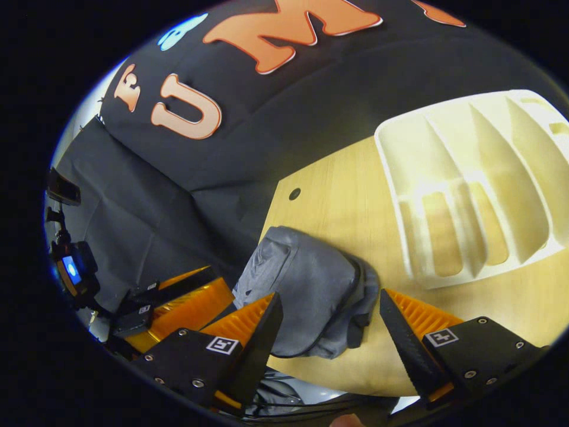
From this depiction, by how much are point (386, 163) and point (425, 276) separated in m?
0.20

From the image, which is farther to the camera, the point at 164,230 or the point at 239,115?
the point at 164,230

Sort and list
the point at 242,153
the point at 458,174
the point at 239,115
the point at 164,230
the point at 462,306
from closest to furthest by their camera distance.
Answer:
the point at 462,306
the point at 458,174
the point at 239,115
the point at 242,153
the point at 164,230

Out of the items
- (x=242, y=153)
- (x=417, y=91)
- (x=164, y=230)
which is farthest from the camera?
(x=164, y=230)

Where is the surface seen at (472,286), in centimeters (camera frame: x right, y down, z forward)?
(25.4, 11.9, 14.6)

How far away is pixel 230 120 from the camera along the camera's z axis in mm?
545

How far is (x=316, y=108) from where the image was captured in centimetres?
47.2

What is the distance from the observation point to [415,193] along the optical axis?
28.9 cm

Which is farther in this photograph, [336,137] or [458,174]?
[336,137]

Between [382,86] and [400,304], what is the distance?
0.55 metres

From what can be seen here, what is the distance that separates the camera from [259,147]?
26.17 inches

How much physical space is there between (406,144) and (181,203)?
1.03 meters

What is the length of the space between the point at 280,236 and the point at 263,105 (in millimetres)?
431

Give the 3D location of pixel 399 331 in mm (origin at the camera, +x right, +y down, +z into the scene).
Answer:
(62, 79, 75)

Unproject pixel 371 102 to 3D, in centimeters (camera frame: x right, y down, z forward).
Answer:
(22.5, -36.0, 41.0)

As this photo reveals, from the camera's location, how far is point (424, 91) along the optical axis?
30.6 cm

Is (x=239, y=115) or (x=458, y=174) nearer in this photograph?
(x=458, y=174)

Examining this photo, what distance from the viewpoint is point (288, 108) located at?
1.602 feet

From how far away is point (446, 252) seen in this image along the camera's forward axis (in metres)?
0.21

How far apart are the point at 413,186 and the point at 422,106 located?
34.8 centimetres

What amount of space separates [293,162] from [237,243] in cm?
64.0

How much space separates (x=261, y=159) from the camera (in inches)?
28.71

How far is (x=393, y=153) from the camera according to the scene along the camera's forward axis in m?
0.23
